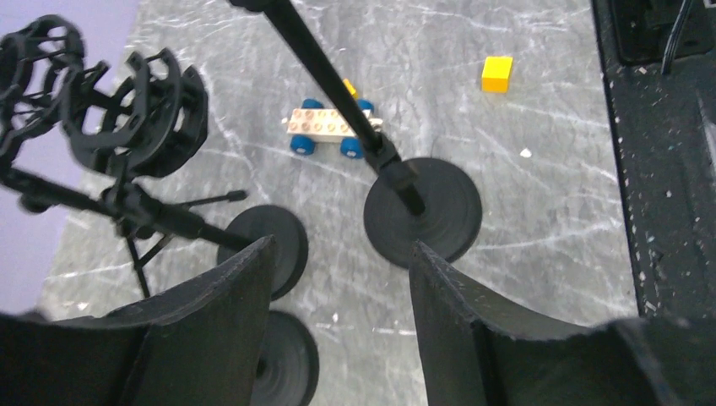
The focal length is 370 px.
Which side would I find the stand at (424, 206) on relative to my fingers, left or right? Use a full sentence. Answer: The lateral correction needed for the stand at (424, 206) is to the right.
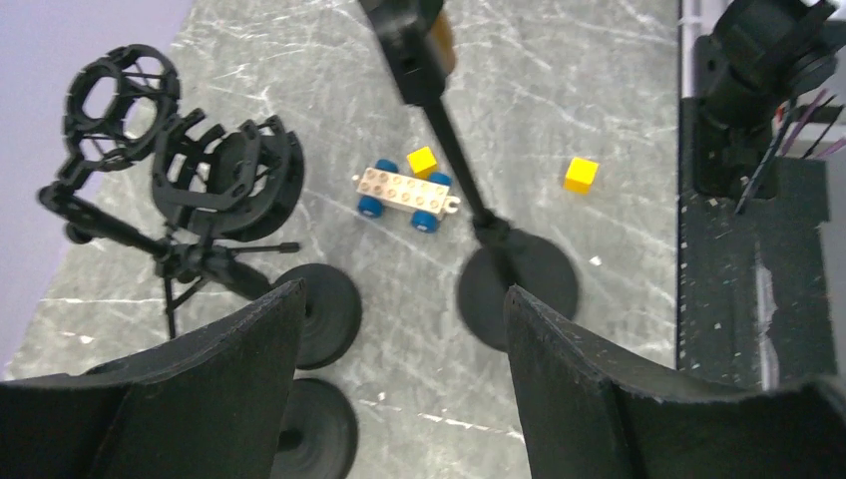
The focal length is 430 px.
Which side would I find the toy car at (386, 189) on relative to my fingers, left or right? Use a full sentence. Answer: The lateral correction needed for the toy car at (386, 189) is to the left.
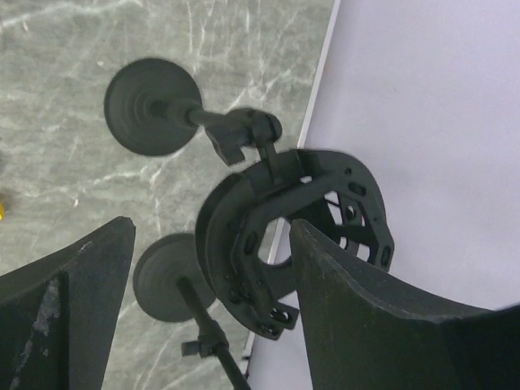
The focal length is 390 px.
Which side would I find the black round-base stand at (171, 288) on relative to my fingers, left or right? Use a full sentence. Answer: The lateral correction needed for the black round-base stand at (171, 288) is to the left.
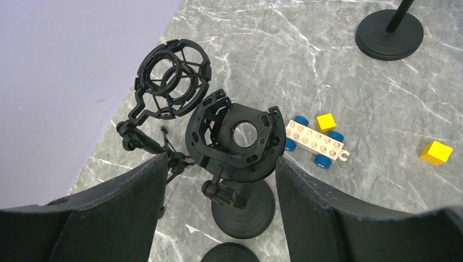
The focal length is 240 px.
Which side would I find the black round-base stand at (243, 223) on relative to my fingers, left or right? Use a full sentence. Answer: The lateral correction needed for the black round-base stand at (243, 223) is to the right.
